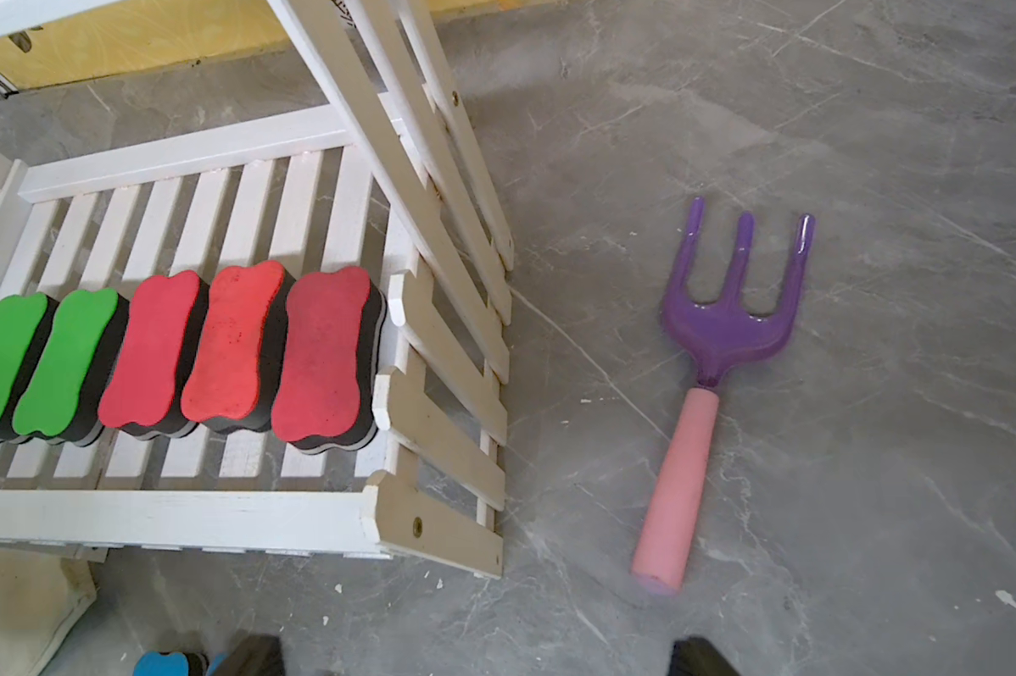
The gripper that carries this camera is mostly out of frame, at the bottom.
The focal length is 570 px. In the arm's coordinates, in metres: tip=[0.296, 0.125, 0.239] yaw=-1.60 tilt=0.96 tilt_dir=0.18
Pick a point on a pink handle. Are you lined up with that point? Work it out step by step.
Pink handle: pixel (675, 501)
Going straight down, the gripper lands at: (592, 659)
Error right in the image: about 0.050 m
Error up in the image: about 0.068 m
Image right, in the arm's axes = (cos(yaw), sin(yaw)) = (cos(-1.60), sin(-1.60)) = (-0.029, -1.000)
Image up, in the arm's axes = (-sin(yaw), cos(yaw)) = (1.000, -0.029)
Move = error right * image right + error up * image up = 0.050 * (-0.029, -1.000) + 0.068 * (1.000, -0.029) = (0.067, -0.052) m
New position = tip + move = (0.296, 0.125) + (0.067, -0.052) = (0.363, 0.073) m
Length of the move = sqrt(0.067^2 + (-0.052)^2) = 0.085 m
Lined up (within 0.02 m)? 0.085 >= 0.02, so no
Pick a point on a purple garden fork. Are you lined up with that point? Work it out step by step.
Purple garden fork: pixel (720, 332)
Going straight down, the gripper lands at: (592, 659)
Error right in the image: about 0.088 m
Error up in the image: about 0.160 m
Image right, in the arm's axes = (cos(yaw), sin(yaw)) = (cos(-1.60), sin(-1.60)) = (-0.029, -1.000)
Image up, in the arm's axes = (-sin(yaw), cos(yaw)) = (1.000, -0.029)
Move = error right * image right + error up * image up = 0.088 * (-0.029, -1.000) + 0.160 * (1.000, -0.029) = (0.157, -0.093) m
New position = tip + move = (0.296, 0.125) + (0.157, -0.093) = (0.453, 0.032) m
Length of the move = sqrt(0.157^2 + (-0.093)^2) = 0.182 m
Lined up (within 0.02 m)? 0.182 >= 0.02, so no
